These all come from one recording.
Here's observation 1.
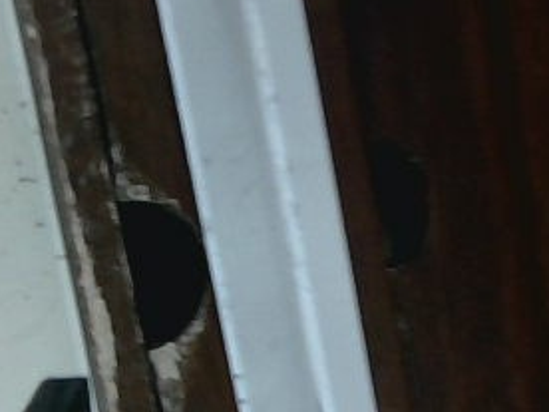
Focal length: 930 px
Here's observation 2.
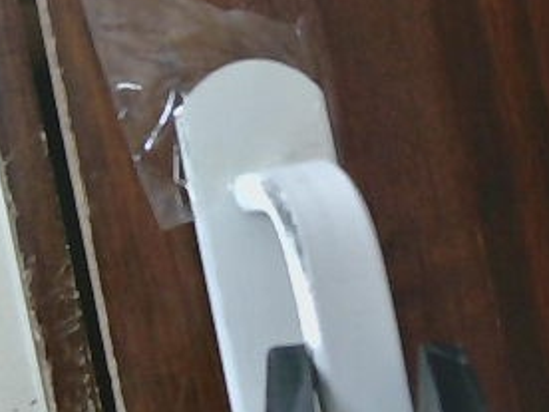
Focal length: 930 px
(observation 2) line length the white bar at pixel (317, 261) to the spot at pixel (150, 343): 63 mm
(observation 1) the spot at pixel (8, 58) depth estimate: 228 mm
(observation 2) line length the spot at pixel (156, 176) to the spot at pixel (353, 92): 50 mm
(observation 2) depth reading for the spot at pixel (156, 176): 191 mm
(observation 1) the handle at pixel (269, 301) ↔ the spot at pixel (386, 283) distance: 47 mm
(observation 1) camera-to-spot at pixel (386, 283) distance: 284 mm
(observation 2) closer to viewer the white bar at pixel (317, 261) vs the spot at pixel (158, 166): The white bar at pixel (317, 261)
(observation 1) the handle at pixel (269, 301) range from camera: 253 mm
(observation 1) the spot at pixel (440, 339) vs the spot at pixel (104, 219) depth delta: 61 mm
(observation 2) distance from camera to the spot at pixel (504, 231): 272 mm
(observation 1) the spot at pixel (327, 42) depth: 269 mm
